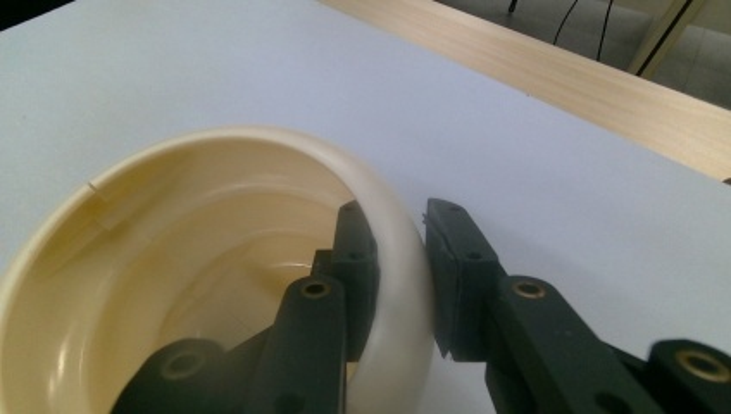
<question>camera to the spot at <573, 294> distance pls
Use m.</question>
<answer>Roughly 0.178m</answer>
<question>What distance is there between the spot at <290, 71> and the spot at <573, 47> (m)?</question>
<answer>Roughly 1.463m</answer>
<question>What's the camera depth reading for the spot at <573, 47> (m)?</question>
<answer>Roughly 1.381m</answer>
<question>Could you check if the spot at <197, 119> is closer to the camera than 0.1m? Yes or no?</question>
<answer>No</answer>
